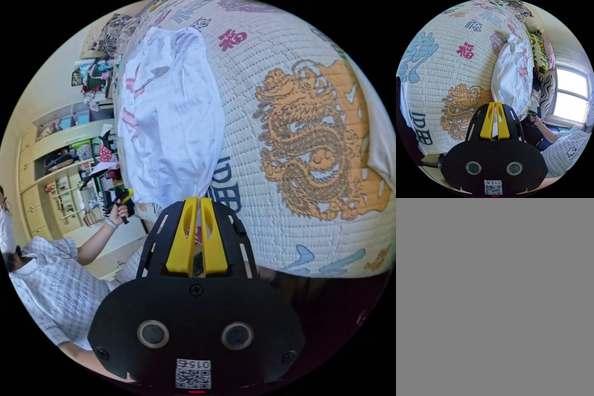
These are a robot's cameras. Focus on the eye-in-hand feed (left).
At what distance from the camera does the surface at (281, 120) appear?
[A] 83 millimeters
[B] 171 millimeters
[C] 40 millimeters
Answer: [A]
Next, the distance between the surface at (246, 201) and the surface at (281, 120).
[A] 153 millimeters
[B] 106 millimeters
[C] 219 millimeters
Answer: [B]
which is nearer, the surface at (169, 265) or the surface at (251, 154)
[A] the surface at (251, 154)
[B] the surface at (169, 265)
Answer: [B]
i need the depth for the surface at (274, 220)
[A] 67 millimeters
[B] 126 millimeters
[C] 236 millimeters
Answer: [B]
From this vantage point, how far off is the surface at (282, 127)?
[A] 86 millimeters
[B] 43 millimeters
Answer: [A]
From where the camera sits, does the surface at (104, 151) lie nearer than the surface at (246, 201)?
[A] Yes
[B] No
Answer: [B]
